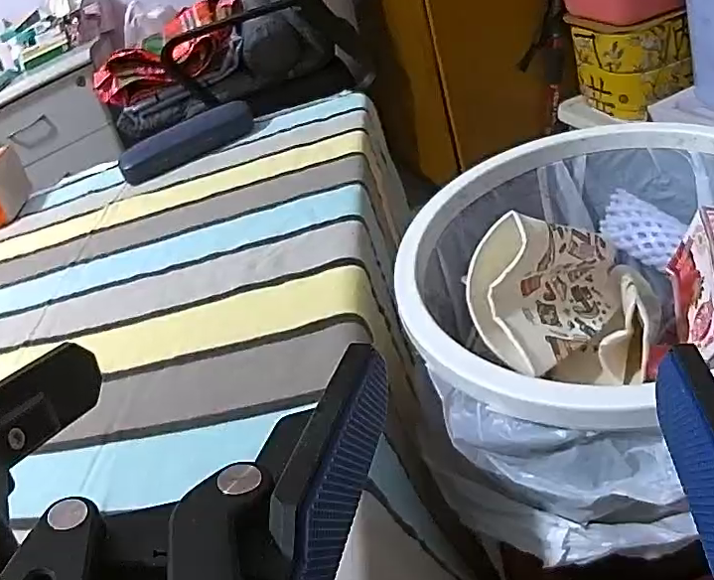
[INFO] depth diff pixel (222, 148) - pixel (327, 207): 17.0 centimeters.
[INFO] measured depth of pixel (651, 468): 20.8 centimeters.
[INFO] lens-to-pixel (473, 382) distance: 23.5 centimeters.
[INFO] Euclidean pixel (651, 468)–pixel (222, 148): 49.7 centimeters.
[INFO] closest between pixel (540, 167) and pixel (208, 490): Pixel (208, 490).
